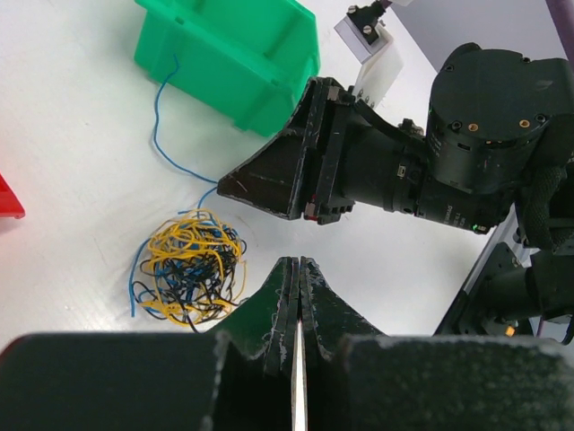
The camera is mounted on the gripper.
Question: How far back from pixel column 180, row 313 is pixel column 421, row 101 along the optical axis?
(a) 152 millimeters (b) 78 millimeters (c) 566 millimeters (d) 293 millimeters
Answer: (d) 293 millimeters

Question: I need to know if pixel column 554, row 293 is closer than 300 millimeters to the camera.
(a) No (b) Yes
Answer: (a) No

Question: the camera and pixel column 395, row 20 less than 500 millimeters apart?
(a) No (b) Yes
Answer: (a) No

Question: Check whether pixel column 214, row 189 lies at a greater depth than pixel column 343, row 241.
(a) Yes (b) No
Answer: (b) No

